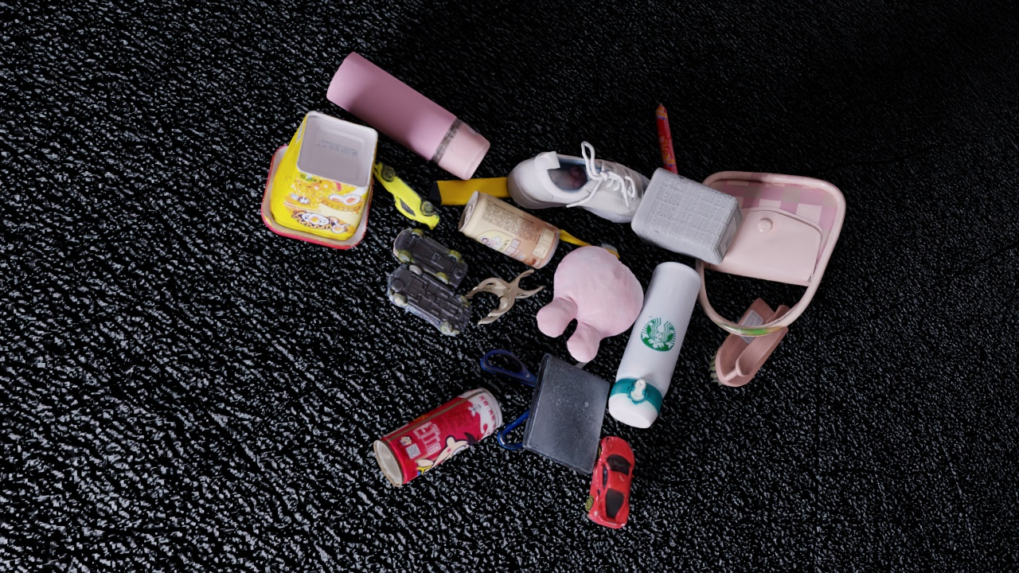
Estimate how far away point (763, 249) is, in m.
0.95
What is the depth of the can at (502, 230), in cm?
90.4
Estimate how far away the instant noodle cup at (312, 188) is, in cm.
79.0
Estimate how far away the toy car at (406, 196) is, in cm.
87.0
